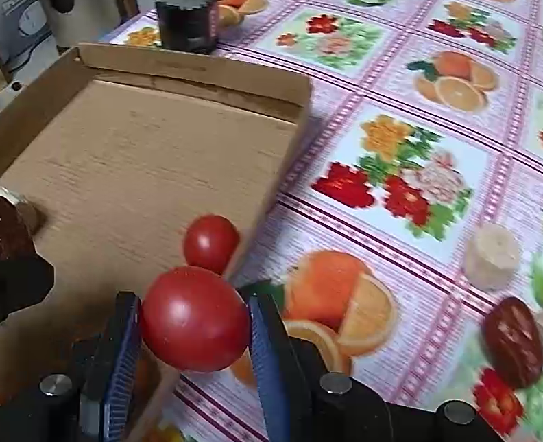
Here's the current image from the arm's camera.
The camera's distance to point 280,298 comes out to 21.6 cm.
Point 342,86 is at a depth of 31.8 cm.
In this image, the depth of point 354,153 is roughly 27.5 cm.
The camera is separated from point 430,163 by 26.6 cm.
The depth of the red tomato located at 195,318 is 10.6 cm.
Looking at point 371,272 and point 250,123, the camera sits closer to point 371,272.
The depth of point 215,242 is 20.4 cm.
